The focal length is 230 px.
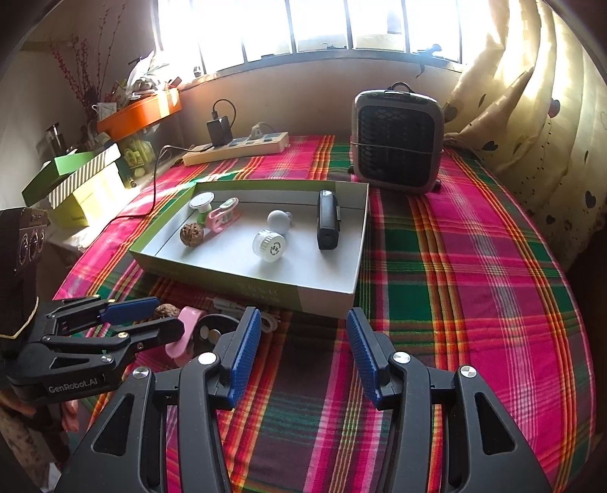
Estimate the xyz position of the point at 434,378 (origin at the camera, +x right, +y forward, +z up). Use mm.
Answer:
(48, 66, -45)

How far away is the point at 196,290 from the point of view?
20.8cm

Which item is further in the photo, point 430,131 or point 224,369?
point 430,131

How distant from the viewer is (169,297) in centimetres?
20.6

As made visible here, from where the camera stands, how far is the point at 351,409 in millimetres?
124

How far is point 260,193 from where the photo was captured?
0.289 metres

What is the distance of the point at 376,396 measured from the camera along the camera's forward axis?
0.064 m

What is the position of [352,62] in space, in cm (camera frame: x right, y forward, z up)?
(11.9, 40.2, 45.1)

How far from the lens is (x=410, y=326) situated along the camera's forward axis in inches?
6.25

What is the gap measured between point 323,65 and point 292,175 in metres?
0.343

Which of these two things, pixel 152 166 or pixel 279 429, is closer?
pixel 279 429

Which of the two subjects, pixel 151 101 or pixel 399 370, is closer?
pixel 399 370

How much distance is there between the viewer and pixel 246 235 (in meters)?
0.256

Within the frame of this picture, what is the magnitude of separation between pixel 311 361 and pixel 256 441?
2.75 inches

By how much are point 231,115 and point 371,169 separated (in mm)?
497

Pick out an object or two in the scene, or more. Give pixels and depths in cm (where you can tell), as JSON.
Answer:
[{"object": "small heater", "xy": [398, 142], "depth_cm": 23.8}, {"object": "plaid cloth", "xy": [474, 247], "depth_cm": 20.6}, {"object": "curtain", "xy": [531, 113]}, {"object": "power strip", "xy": [237, 148], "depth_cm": 44.8}]

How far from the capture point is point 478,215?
24.2 centimetres

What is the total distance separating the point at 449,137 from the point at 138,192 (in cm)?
72.8
